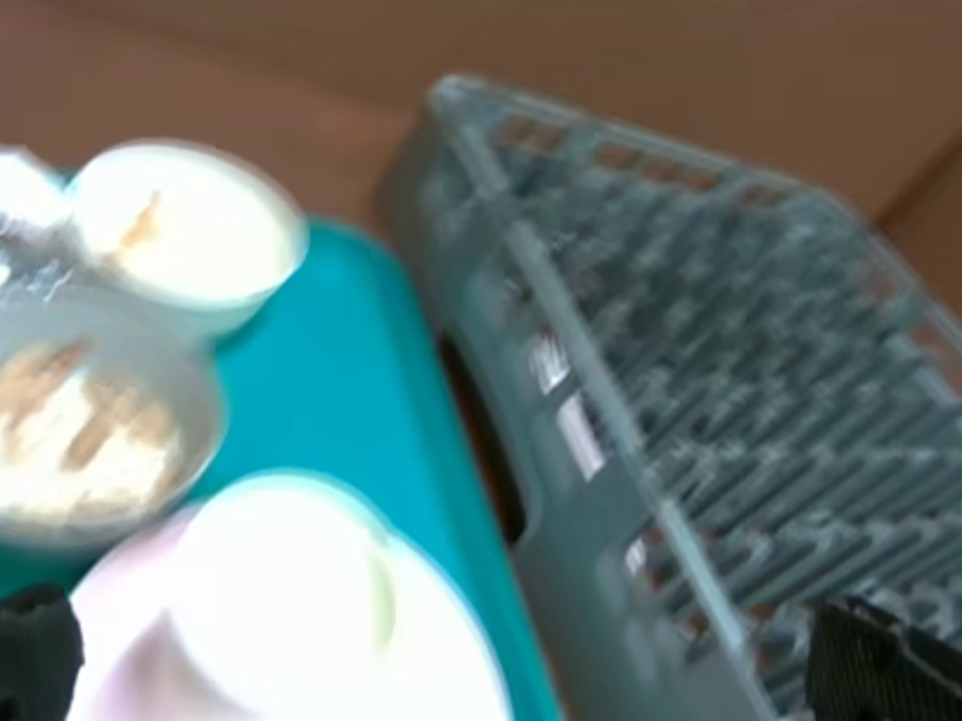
1. If only the right half of the picture were blacked out, would the scrap-filled bowl located at 55,411 be mostly blacked out too?
No
2. Should a rope on the scrap-filled bowl located at 55,411 be pulled leftwards to centre it in the frame?
No
